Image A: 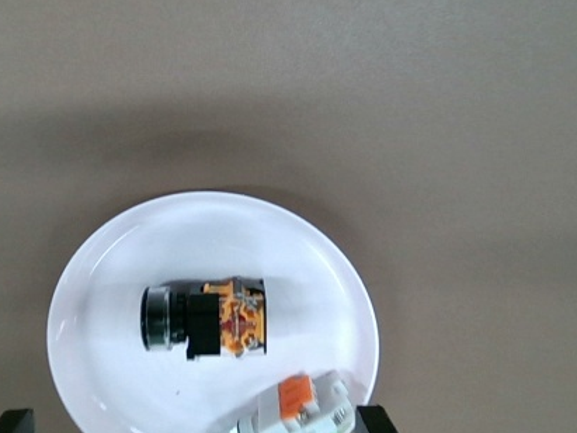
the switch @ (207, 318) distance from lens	28 cm
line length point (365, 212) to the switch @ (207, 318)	10 cm
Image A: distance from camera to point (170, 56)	28 cm
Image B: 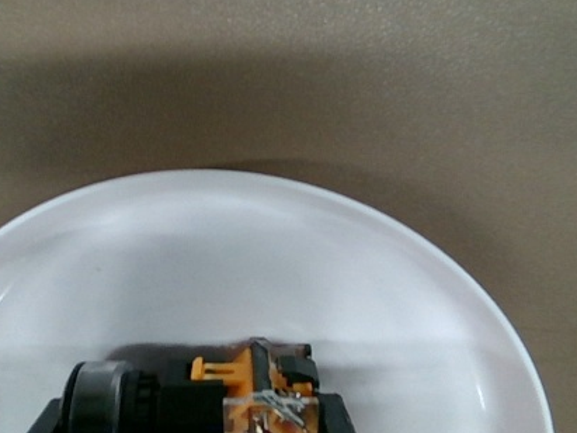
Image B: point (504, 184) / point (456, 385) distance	6 cm
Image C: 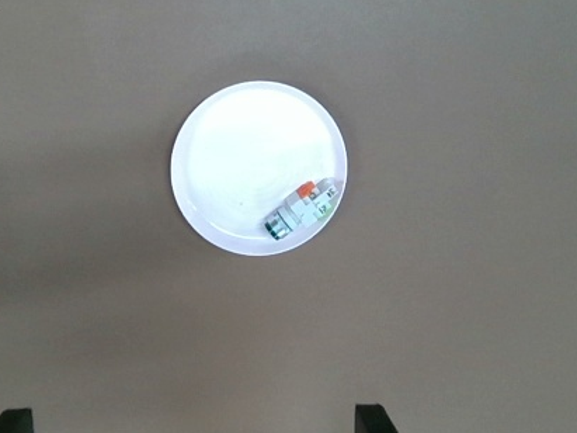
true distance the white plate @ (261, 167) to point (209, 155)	6 cm
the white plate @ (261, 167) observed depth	58 cm
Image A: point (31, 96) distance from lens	28 cm
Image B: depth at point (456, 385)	16 cm
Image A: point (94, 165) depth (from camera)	29 cm
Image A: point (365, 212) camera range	30 cm
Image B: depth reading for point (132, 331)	15 cm
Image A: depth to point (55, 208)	29 cm
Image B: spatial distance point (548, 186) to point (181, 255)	10 cm
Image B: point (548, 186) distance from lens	15 cm
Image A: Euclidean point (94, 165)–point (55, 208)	3 cm
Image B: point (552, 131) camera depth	15 cm
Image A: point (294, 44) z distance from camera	28 cm
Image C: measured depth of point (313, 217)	57 cm
